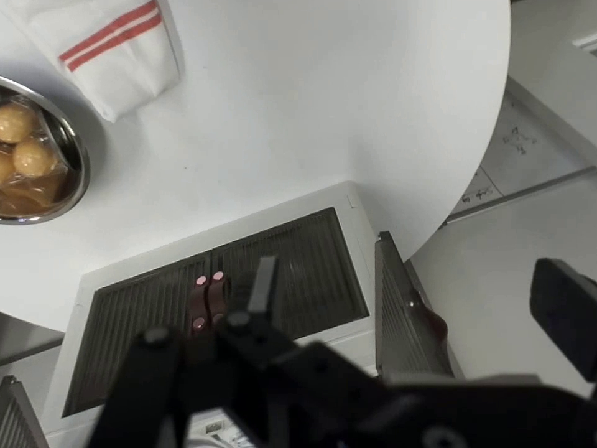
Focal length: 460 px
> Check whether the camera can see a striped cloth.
Yes.
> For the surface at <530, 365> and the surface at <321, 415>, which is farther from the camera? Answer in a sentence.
The surface at <530, 365> is more distant.
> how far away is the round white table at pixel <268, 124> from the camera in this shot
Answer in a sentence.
The round white table at pixel <268, 124> sits about 69.0 cm away.
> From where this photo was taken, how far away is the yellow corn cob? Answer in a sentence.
I can't find the yellow corn cob in this picture.
